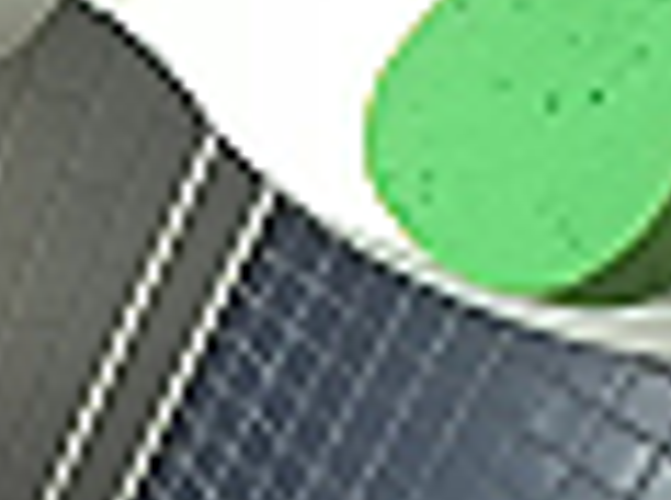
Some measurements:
distance camera to the surface at <619, 437>: 84.1 centimetres
true distance the surface at <642, 130> to the surface at <619, 437>: 55.6 centimetres
the surface at <278, 119> distance to camera: 51.4 centimetres
the surface at <187, 414> depth estimate: 114.5 centimetres
the surface at <642, 130> z-depth: 33.4 centimetres
